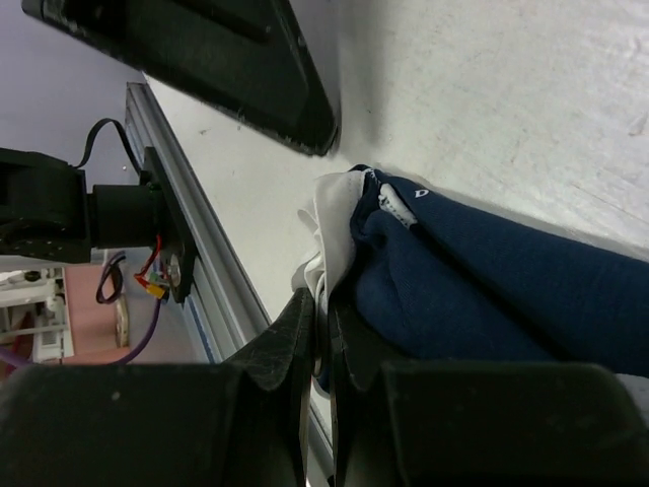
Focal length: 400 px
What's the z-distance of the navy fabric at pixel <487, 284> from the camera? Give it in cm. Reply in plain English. Roughly 9.4 cm from the viewpoint.
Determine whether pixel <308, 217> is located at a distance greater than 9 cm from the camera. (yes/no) yes
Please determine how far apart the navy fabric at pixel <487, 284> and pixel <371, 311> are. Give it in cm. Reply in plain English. Somewhere around 3.3 cm.
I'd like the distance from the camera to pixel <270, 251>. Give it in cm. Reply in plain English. Close to 20.9 cm.
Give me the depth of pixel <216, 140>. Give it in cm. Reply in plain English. 27.2 cm, roughly.
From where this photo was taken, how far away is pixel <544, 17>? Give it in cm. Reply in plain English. Around 8.6 cm.
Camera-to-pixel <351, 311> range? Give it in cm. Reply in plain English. Roughly 11.5 cm from the viewpoint.
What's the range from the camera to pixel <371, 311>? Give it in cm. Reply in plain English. Depth: 11.3 cm.
